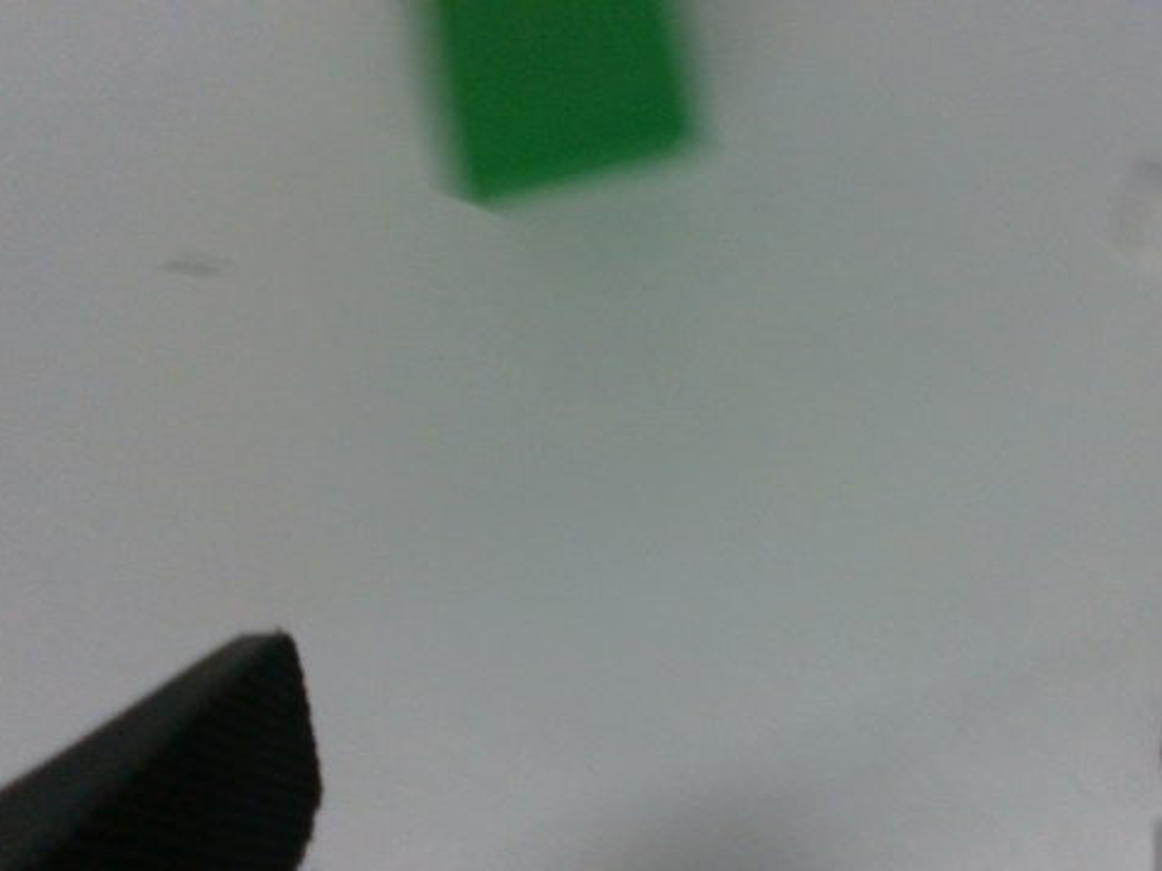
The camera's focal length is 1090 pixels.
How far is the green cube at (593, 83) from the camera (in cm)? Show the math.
Actual size ≈ 4.6 cm
Endpoints: (451, 101), (682, 72)
Apparent size = √((682 - 451)² + (101 - 72)²) = 233 px
Distance = focal length × actual size / apparent size = 1090 × 4.6 / 233 = 21.5 cm
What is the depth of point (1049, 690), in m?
0.292
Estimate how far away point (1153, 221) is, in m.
0.276
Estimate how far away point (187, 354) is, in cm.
26.7
